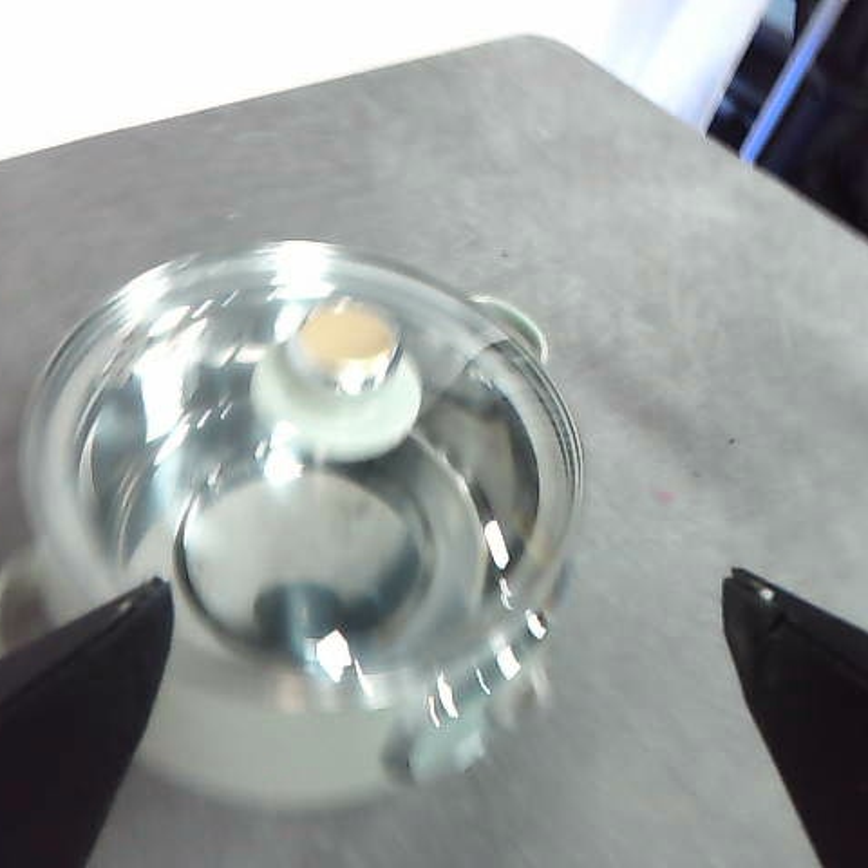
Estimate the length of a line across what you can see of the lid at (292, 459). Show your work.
Real span ≈ 23.9 cm
Edge pixels: (32, 397), (569, 526)
Span in the image = √((569 − 32)² + (526 − 397)²) = 552 px
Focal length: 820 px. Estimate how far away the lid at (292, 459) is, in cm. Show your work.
Distance = focal length × real span ÷ span in the image = 820 × 23.9 ÷ 552 = 35.5 cm
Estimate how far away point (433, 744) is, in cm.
34.8
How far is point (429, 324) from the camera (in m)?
0.450
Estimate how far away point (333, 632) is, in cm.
43.8
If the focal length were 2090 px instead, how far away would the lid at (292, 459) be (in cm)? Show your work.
Distance = focal length × real span ÷ span in the image = 2090 × 23.9 ÷ 552 = 90.5 cm
